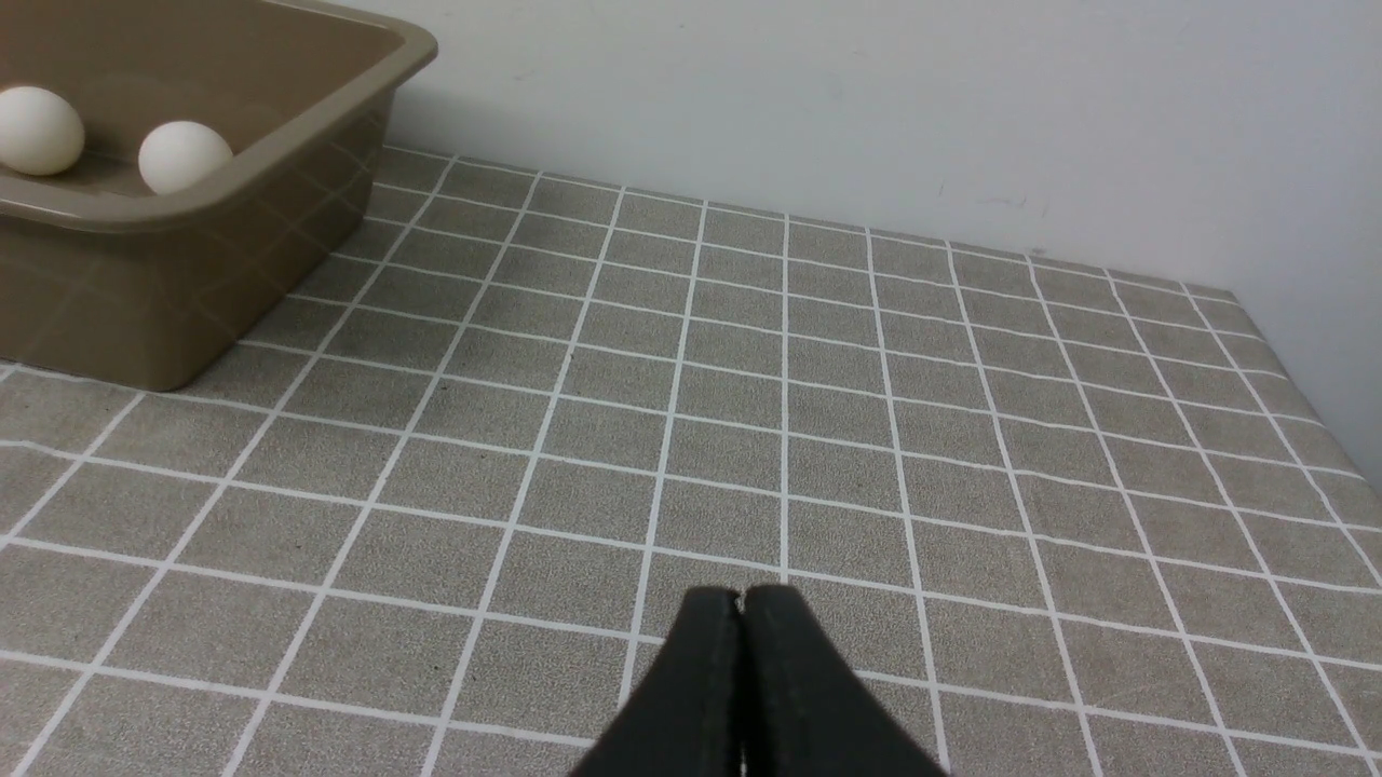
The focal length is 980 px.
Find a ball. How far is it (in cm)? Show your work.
Pixel: (185, 149)
Edges: (142, 177), (214, 130)
Apparent size = √((214 - 142)² + (177 - 130)²) = 86 px
Actual size ≈ 3.9 cm
Depth = focal length · actual size / apparent size = 980 · 3.9 / 86 = 44.4 cm
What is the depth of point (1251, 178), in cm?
54.9
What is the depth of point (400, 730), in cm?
27.0
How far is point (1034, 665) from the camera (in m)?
0.329
